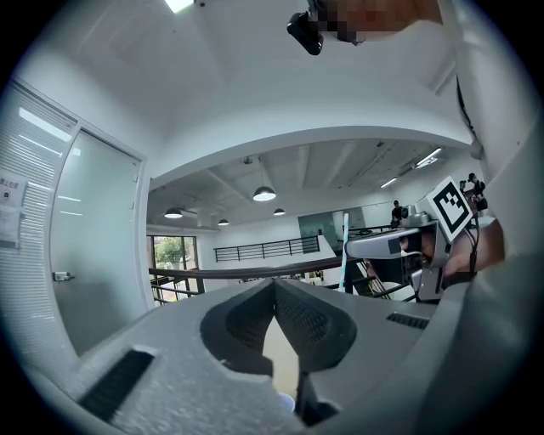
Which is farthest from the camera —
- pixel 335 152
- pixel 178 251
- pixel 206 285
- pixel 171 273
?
pixel 206 285

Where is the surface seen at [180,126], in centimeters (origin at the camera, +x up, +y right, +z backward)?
(131.2, -131.8, -136.7)

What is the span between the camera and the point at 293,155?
398.6 centimetres

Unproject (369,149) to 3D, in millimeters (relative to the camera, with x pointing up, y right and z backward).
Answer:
(2406, 3371, -3556)

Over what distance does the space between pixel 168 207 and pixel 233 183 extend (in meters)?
2.603

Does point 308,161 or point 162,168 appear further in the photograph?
point 308,161

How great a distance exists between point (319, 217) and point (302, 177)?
2.666m

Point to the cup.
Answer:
[287, 401]

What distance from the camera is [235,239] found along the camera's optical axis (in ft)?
23.978

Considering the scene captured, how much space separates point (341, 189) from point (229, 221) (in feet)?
22.217

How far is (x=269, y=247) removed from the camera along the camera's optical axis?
7.079m

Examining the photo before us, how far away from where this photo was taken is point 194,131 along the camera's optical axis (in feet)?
4.222

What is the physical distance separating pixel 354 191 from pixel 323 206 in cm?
216.8

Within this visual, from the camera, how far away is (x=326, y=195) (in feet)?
22.754

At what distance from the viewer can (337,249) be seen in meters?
6.909

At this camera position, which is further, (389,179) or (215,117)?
(389,179)

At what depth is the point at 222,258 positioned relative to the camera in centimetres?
729.8

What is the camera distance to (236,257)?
23.647ft
